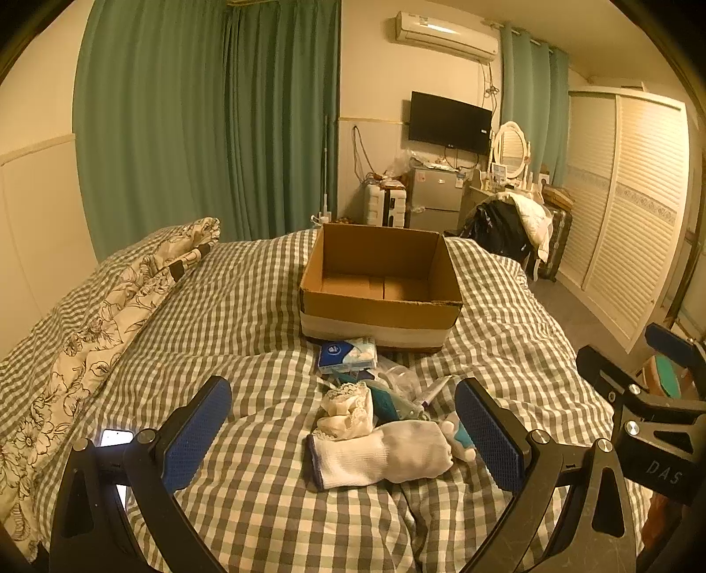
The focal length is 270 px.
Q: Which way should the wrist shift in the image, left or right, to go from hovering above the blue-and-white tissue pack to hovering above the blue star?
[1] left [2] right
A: [2] right
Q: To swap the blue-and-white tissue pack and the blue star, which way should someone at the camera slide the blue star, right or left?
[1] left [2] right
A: [1] left
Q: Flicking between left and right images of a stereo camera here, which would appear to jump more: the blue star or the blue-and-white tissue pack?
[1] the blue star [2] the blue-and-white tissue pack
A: [1] the blue star
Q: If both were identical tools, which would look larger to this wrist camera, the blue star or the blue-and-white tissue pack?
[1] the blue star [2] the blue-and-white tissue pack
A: [1] the blue star
